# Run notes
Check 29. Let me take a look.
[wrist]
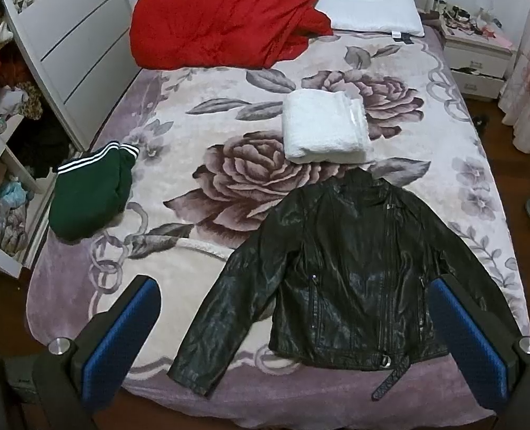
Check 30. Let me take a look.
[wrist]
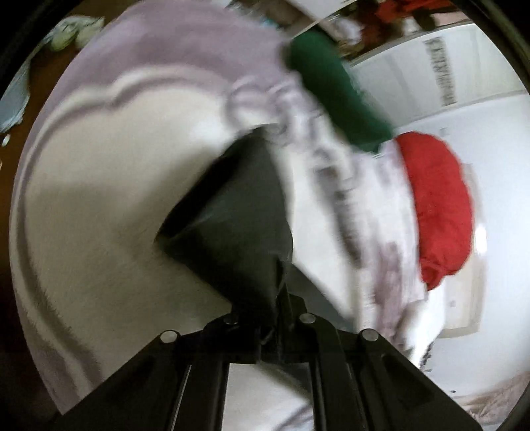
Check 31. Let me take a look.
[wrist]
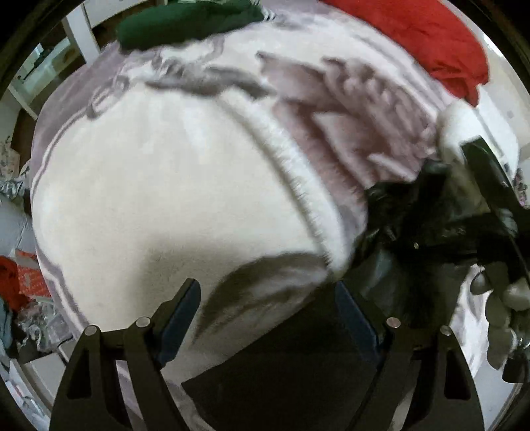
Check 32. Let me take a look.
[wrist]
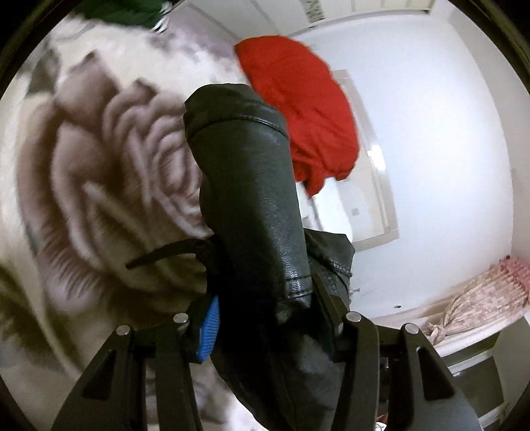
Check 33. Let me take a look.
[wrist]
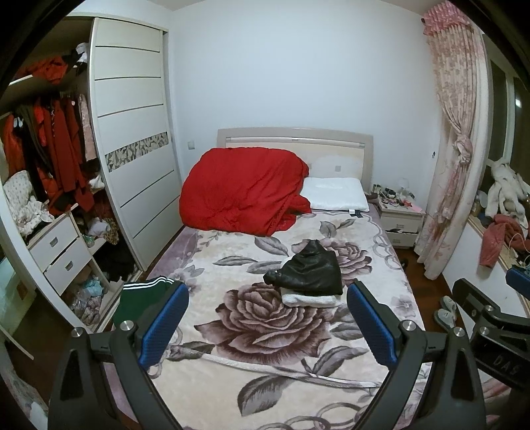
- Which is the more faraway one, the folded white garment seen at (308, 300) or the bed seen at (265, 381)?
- the folded white garment
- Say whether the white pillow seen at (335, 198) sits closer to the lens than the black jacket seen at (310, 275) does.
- nope
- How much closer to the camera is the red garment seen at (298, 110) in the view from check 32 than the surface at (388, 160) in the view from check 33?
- 774 mm
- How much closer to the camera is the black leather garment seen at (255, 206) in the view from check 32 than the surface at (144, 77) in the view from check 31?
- 120 mm
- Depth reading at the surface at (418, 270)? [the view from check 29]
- approx. 709 mm
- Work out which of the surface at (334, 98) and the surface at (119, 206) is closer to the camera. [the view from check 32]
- the surface at (119, 206)
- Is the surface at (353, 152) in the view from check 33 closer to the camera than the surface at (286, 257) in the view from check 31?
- nope
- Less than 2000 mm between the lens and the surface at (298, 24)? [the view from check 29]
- yep
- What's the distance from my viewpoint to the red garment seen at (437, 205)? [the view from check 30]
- approx. 808 mm
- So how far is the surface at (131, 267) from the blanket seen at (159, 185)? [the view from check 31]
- approx. 91 mm
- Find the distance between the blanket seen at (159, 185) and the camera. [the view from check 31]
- approx. 192 mm
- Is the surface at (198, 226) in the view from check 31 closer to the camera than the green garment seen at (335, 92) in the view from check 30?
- yep
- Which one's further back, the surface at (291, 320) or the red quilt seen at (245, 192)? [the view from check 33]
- the red quilt seen at (245, 192)
